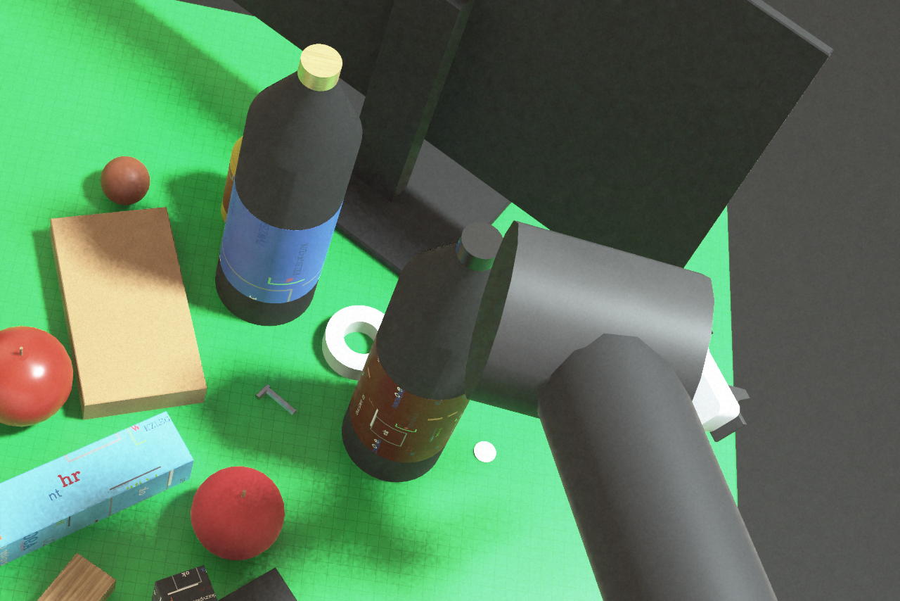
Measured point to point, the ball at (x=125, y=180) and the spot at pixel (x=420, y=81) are 0.27 m apart.
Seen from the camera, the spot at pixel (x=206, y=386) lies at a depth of 1.27 m.
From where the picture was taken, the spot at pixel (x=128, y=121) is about 1.42 m away.
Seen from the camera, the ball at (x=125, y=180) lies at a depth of 1.34 m.
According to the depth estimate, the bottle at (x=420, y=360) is 1.12 m from the camera.
